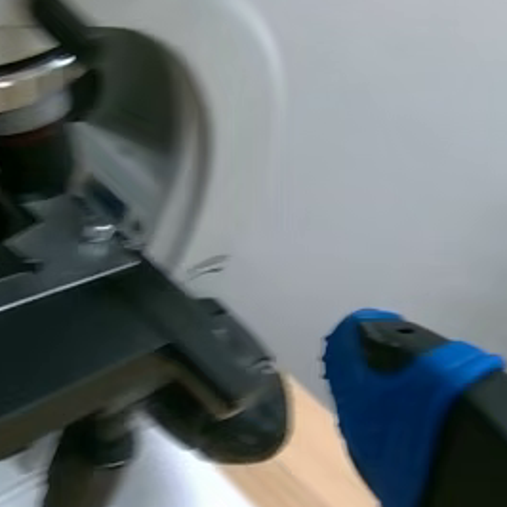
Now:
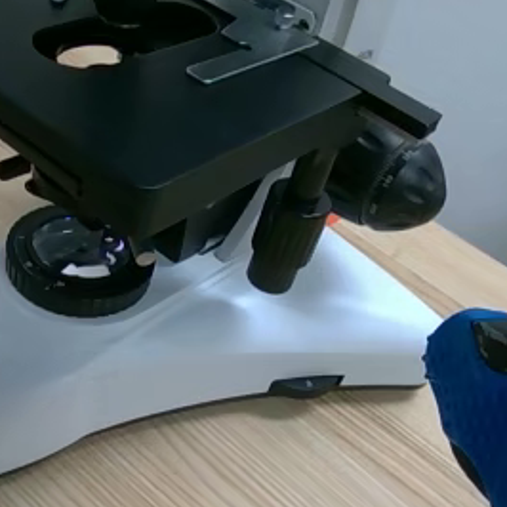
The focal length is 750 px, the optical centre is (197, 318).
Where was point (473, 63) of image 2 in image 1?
[402, 203]
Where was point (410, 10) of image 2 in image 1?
[346, 142]
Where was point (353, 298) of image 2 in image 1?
out of view
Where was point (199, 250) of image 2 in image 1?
out of view
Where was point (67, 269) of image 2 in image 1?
out of view
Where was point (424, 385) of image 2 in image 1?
out of view
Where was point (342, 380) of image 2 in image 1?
out of view
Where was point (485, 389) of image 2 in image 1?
on the gripper
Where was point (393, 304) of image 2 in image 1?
out of view
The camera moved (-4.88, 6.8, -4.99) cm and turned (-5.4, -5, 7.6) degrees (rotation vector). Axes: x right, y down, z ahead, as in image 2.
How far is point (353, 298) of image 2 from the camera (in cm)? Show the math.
In image 1: out of view, so can't triangulate
Depth ≈ 40.1 cm
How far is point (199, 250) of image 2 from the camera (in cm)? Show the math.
In image 1: out of view, so can't triangulate
Depth ≈ 34.5 cm
